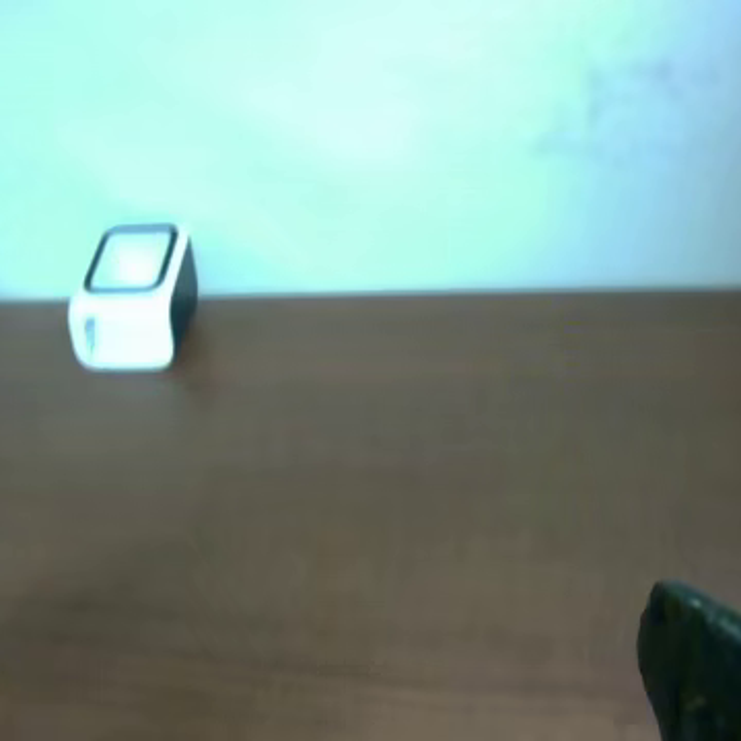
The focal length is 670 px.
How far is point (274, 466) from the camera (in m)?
0.451
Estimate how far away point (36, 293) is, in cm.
72.0
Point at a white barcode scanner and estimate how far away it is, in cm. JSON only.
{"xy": [136, 297], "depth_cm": 55.1}
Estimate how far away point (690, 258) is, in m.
0.598
